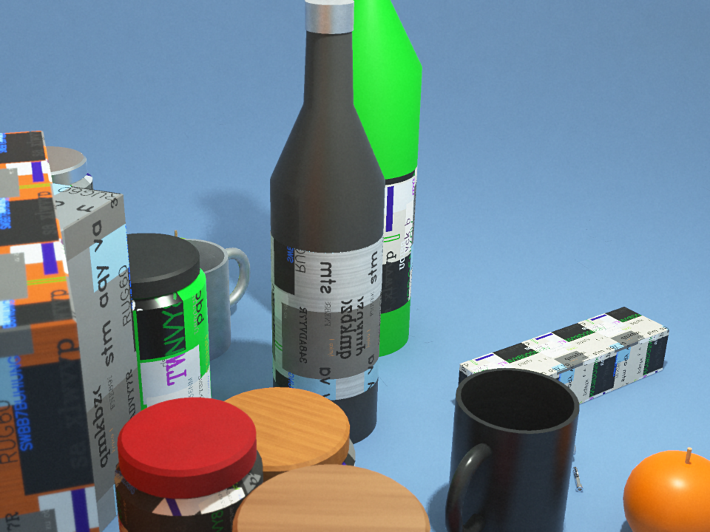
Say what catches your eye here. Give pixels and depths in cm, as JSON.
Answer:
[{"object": "jar", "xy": [186, 466], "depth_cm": 40.2}]

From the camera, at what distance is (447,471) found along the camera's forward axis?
2.150 ft

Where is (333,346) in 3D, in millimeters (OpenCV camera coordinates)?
(-15, 54, 643)

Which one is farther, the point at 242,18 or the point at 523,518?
the point at 242,18

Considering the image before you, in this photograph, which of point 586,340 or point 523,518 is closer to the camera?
point 523,518

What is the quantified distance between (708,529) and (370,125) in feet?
1.170

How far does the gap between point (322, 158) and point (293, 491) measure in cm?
25.8

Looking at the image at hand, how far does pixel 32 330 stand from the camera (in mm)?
255

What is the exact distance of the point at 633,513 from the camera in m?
0.570

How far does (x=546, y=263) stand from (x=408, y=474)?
39.1 centimetres

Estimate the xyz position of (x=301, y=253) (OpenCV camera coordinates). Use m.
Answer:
(-0.034, -0.008, 0.618)

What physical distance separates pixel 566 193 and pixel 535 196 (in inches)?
1.61

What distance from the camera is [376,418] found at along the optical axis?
2.302ft

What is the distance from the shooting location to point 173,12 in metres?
2.260

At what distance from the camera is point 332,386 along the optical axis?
65.5 centimetres

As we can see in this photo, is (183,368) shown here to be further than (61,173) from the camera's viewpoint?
No

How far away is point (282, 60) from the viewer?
1813mm

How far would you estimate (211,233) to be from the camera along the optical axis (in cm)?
103.3
